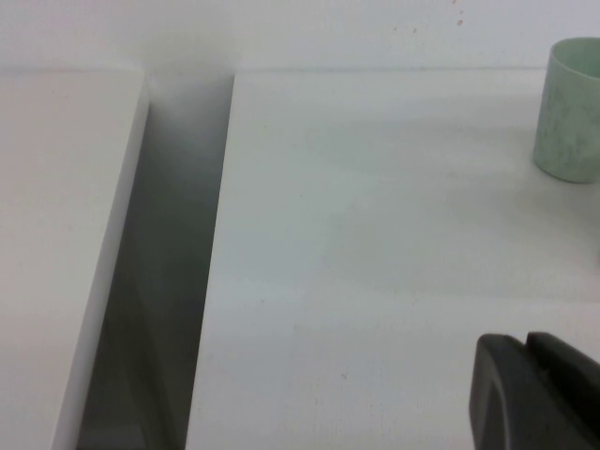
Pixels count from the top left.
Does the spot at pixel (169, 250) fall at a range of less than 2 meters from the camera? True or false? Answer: true
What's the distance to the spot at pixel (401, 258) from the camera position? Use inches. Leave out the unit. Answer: 14.4
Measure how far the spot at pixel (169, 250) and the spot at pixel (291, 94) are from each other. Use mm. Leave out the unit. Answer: 287
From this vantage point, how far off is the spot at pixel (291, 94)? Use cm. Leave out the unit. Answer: 54.1
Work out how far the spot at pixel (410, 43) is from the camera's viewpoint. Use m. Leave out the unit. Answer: 0.570
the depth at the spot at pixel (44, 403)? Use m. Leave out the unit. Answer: 0.283
